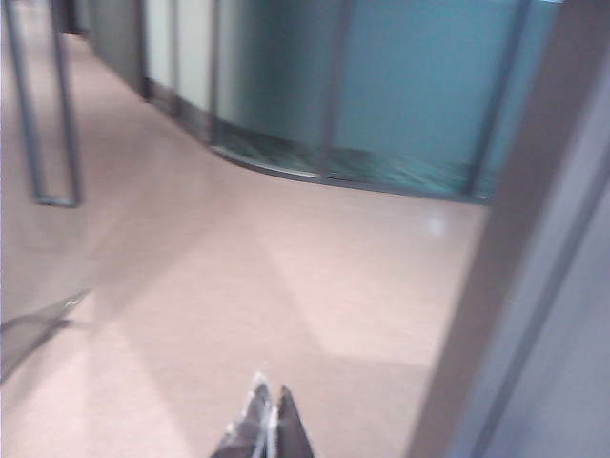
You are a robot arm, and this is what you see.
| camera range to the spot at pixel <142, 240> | 187.5 cm |
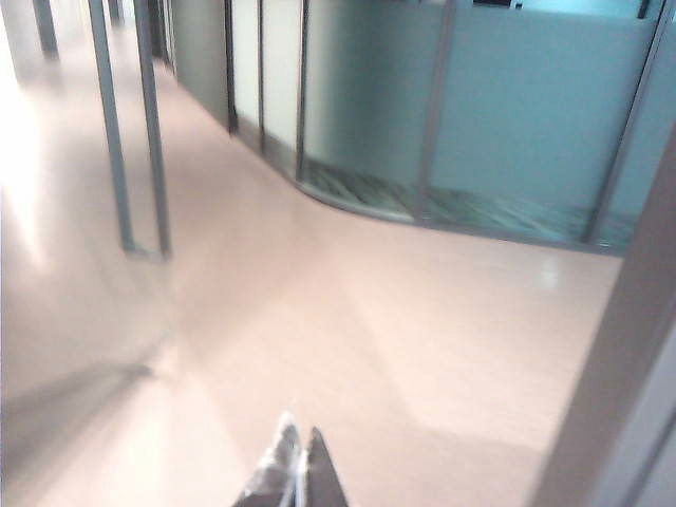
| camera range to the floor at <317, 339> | 172.2 cm |
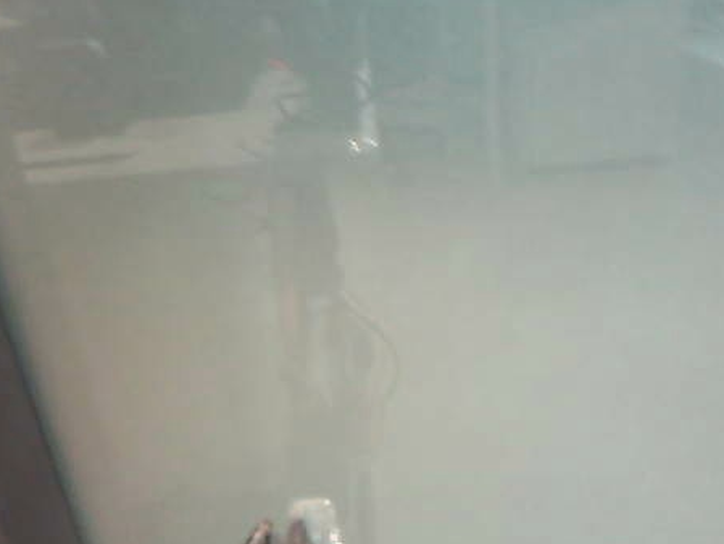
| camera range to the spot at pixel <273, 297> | 34.9 cm |
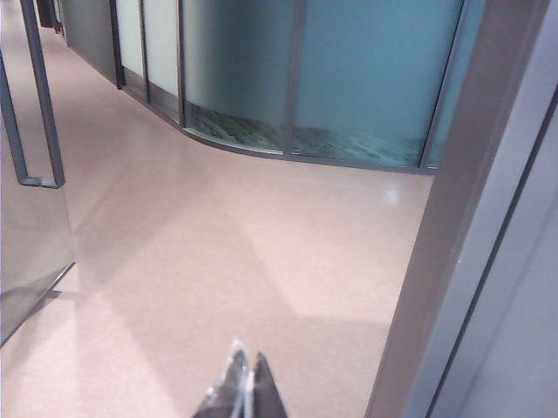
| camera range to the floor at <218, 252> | 167.2 cm |
